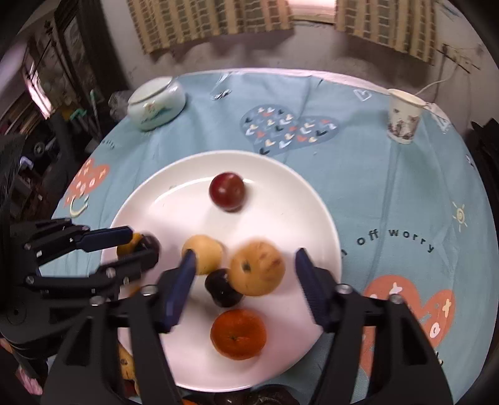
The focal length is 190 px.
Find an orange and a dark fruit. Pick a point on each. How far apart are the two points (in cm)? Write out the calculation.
Orange: at (238, 334), depth ≈ 11.6 cm
Dark fruit: at (227, 192), depth ≈ 18.9 cm
Gap across the image ≈ 10.7 cm
Depth gap = 18.9 − 11.6 = 7.3 cm
Straight-line distance = √(gap across the image² + depth gap²) = √(10.7² + 7.3²) = 13.0 cm
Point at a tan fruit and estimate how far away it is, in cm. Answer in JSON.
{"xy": [255, 273], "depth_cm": 12.8}
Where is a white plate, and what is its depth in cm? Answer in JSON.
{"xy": [172, 207], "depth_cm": 22.9}
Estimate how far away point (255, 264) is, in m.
0.129
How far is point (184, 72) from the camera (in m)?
0.947
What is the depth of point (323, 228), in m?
0.161
